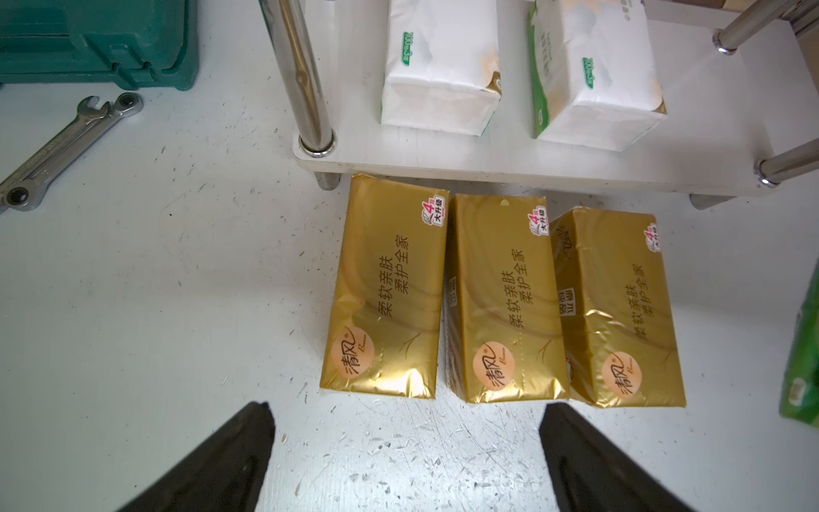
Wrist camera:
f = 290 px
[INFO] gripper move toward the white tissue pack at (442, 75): 2.4 cm right / 10.3 cm up / 17.3 cm forward
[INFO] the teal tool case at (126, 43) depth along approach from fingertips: 24.0 cm
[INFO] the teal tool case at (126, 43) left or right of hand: left
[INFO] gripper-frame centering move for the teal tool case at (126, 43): 24.8 cm left / 13.0 cm up
